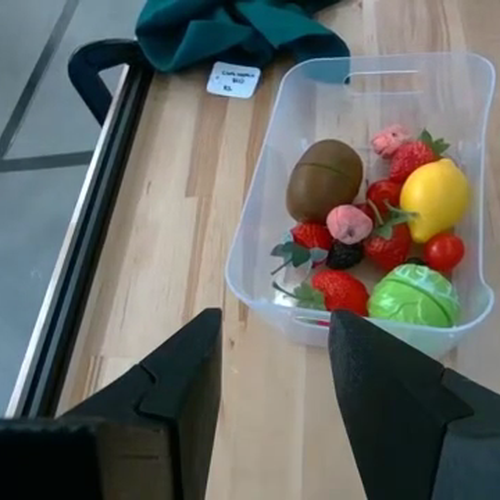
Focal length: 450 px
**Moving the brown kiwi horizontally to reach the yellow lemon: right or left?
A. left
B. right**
B. right

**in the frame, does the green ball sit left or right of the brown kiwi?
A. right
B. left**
A. right

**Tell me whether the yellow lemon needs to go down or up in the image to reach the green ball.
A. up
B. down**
B. down

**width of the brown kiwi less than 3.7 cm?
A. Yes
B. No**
B. No

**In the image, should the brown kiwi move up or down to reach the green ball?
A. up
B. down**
B. down

